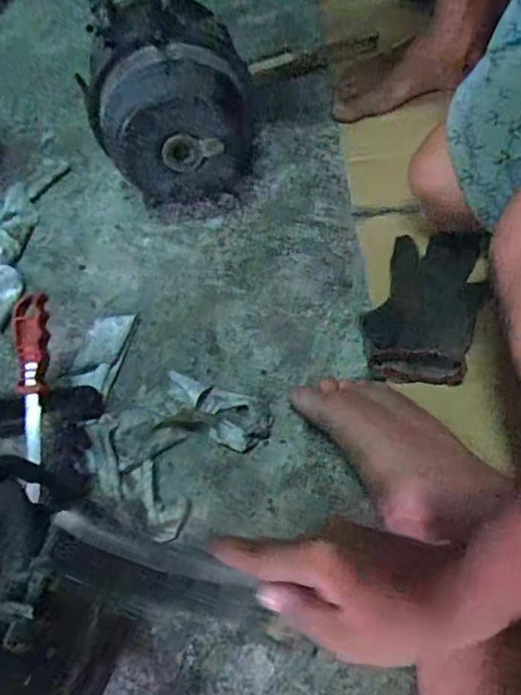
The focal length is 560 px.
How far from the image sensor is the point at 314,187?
682 mm

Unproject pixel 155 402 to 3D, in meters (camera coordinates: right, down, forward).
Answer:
(-0.103, 0.054, 0.557)

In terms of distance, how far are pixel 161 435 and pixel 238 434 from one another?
73 millimetres

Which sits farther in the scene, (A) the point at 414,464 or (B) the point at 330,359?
(B) the point at 330,359

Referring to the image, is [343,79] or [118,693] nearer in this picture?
[118,693]

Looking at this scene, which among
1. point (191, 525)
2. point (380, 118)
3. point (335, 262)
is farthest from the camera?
point (380, 118)

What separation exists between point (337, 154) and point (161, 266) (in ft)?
0.864

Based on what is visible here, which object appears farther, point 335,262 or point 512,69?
point 335,262

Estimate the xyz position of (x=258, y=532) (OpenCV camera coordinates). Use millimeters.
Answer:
(-1, 160, 486)

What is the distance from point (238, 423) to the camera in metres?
0.522

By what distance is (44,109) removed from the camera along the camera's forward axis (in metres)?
0.804

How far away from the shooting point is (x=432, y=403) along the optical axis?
52.5 centimetres

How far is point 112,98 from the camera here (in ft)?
1.808

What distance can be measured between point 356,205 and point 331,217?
3.3 cm

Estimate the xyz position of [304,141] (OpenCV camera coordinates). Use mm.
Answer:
(57, -264, 727)

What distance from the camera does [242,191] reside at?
692 millimetres

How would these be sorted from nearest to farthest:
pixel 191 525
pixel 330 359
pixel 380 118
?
pixel 191 525, pixel 330 359, pixel 380 118

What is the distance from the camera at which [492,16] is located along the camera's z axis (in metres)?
0.893

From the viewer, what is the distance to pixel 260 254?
25.21 inches

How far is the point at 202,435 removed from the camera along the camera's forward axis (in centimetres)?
53.3

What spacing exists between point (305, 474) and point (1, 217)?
485 millimetres

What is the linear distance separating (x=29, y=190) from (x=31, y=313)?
10.88 inches

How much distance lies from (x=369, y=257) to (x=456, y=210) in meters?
0.107
